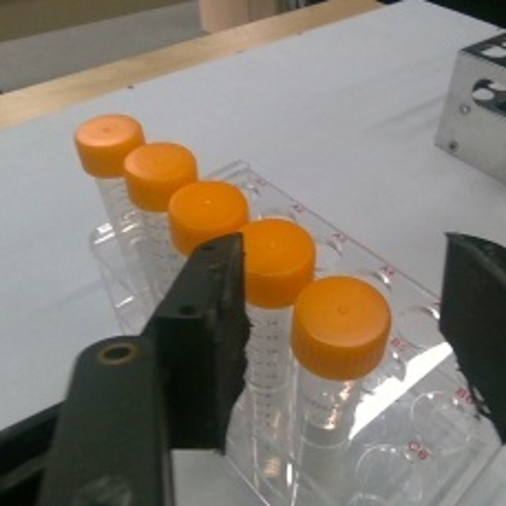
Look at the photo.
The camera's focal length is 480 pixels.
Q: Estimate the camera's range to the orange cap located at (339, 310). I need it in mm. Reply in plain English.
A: About 101 millimeters.
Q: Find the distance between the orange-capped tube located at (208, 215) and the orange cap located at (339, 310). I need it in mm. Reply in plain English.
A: 43 millimeters or so.
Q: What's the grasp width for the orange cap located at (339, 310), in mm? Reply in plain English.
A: Best guess: 20 millimeters.
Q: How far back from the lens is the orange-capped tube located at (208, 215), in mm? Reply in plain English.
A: 121 millimeters.
